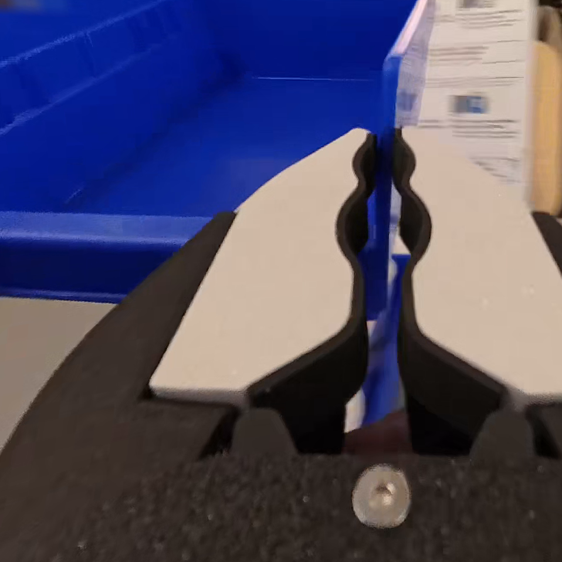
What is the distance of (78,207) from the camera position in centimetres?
27.9

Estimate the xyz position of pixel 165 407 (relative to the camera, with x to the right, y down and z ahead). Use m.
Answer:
(-0.014, 0.015, 0.072)

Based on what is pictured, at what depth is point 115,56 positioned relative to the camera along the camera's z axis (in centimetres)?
30.6

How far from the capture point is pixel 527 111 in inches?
18.69

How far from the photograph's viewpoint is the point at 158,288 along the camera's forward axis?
0.086 meters

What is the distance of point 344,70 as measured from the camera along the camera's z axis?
0.361 meters

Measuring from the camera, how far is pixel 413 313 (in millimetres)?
74

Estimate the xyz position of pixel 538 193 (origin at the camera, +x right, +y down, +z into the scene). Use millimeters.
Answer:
(286, -94, 475)

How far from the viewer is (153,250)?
15.5cm

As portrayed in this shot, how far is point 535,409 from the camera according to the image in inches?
2.43

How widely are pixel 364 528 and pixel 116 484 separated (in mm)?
29

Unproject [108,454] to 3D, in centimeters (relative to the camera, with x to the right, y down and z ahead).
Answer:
(-1.9, 1.9, 6.8)

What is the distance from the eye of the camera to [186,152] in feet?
0.997
